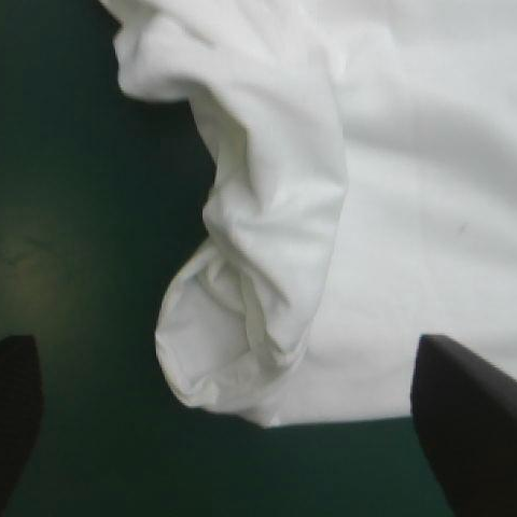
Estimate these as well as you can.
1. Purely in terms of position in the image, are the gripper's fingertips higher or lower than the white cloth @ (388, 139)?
lower
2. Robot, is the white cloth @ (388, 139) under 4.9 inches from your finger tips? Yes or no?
no
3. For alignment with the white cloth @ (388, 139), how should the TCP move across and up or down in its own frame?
3.0 inches to the right, 1.0 inches up
